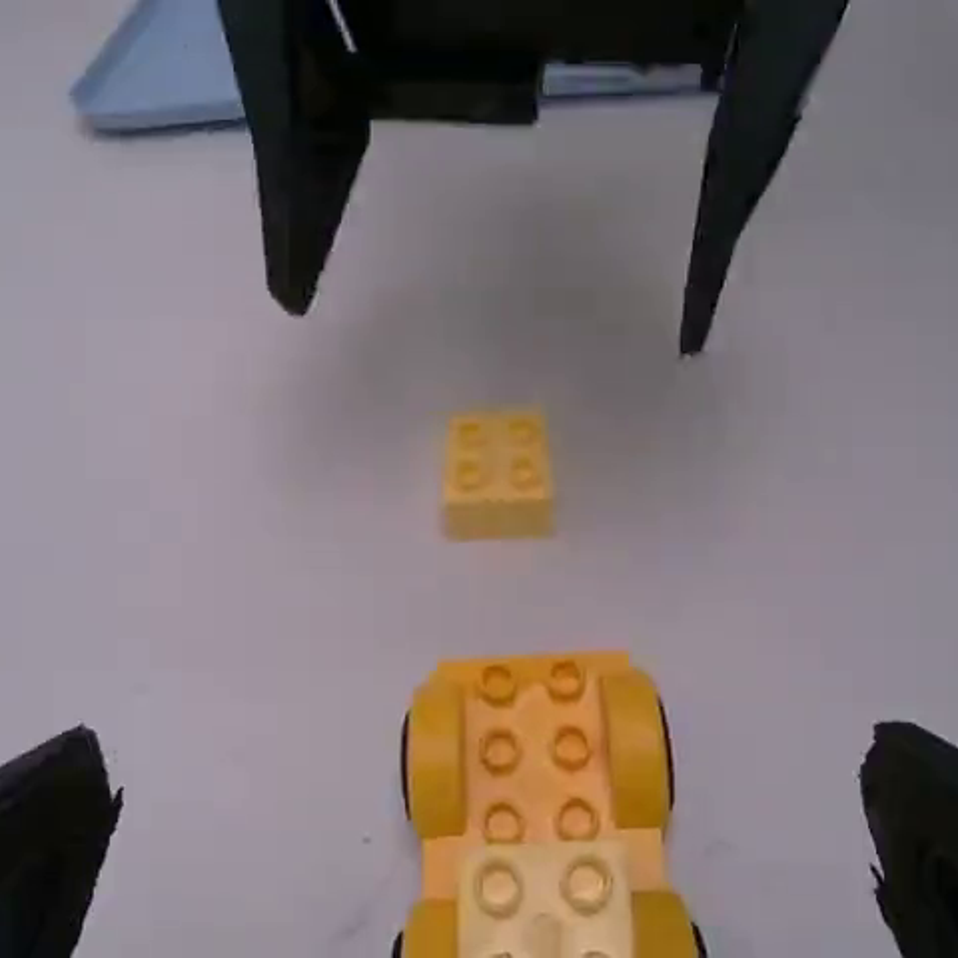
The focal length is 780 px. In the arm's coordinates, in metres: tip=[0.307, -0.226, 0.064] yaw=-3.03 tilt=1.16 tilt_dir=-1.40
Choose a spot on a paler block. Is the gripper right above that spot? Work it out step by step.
Paler block: at (543, 905)
Where the gripper would land: (540, 893)
Error right in the picture ≈ 0.000 m
Error up in the picture ≈ -0.002 m
Picture right, in the arm's axes = (cos(yaw), sin(yaw)) = (cos(-3.03), sin(-3.03)) = (-0.994, -0.111)
Picture up, in the arm's axes = (-sin(yaw), cos(yaw)) = (0.111, -0.994)
Move = error right * picture right + error up * picture up = 0.000 * (-0.994, -0.111) + (-0.002) * (0.111, -0.994) = (0.000, 0.002) m
Goal = tip + move = (0.307, -0.226) + (0.000, 0.002) = (0.307, -0.224) m
Distance to move = sqrt(0.000^2 + 0.002^2) = 0.002 m
Lined up (within 0.02 m)? 0.002 < 0.02, so yes
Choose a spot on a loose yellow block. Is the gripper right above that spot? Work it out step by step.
Loose yellow block: at (499, 478)
Where the gripper would land: (540, 893)
Error right in the picture ≈ -0.007 m
Error up in the picture ≈ 0.115 m
Picture right, in the arm's axes = (cos(yaw), sin(yaw)) = (cos(-3.03), sin(-3.03)) = (-0.994, -0.111)
Picture up, in the arm's axes = (-sin(yaw), cos(yaw)) = (0.111, -0.994)
Move = error right * picture right + error up * picture up = -0.007 * (-0.994, -0.111) + 0.115 * (0.111, -0.994) = (0.020, -0.114) m
Goal = tip + move = (0.307, -0.226) + (0.020, -0.114) = (0.327, -0.340) m
Distance to move = sqrt(0.020^2 + (-0.114)^2) = 0.116 m
Lined up (within 0.02 m)? 0.116 >= 0.02, so no
